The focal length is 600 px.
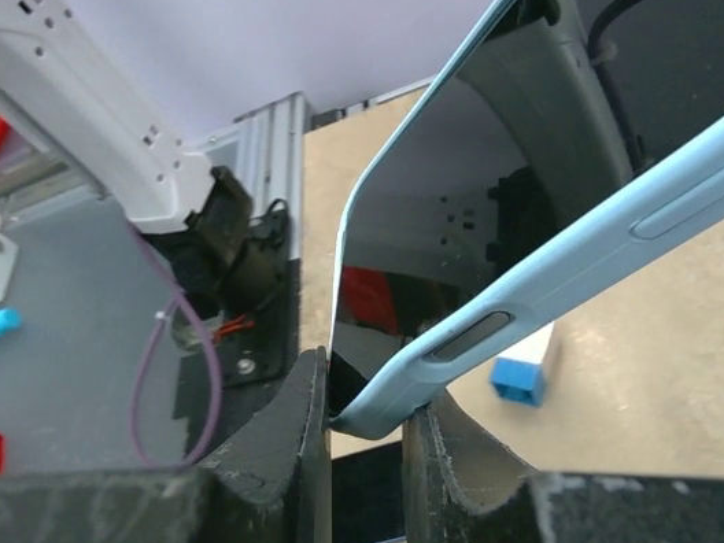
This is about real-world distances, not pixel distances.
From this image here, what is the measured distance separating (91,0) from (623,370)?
2.136 ft

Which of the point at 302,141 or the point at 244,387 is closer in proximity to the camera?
the point at 244,387

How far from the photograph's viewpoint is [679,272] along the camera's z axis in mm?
433

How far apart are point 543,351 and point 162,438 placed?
34.7 centimetres

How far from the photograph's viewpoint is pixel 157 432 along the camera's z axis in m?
0.545

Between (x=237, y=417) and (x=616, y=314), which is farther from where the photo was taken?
(x=237, y=417)

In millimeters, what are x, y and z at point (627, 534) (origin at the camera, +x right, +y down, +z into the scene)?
(14, 14, 31)

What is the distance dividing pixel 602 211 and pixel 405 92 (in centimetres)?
67.2

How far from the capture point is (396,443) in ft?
1.444

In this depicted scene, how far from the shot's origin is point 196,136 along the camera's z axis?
81.0cm

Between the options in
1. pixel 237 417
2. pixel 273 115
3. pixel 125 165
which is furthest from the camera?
pixel 273 115

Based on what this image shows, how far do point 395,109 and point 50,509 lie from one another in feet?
2.225

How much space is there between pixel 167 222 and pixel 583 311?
323 millimetres

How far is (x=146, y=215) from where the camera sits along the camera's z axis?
460mm

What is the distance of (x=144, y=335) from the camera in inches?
24.62

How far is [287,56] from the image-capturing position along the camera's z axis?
0.724 m

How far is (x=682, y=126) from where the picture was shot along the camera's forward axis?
68 mm

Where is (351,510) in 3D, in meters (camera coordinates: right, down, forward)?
(-0.008, 0.174, 0.426)

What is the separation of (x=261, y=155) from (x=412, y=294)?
64.7cm

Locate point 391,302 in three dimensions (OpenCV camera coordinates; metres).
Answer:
(0.006, 0.006, 0.114)

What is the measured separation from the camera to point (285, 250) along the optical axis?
613 millimetres

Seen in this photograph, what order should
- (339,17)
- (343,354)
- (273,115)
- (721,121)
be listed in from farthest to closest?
(273,115) → (339,17) → (343,354) → (721,121)

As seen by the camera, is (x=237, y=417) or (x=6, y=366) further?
(x=6, y=366)
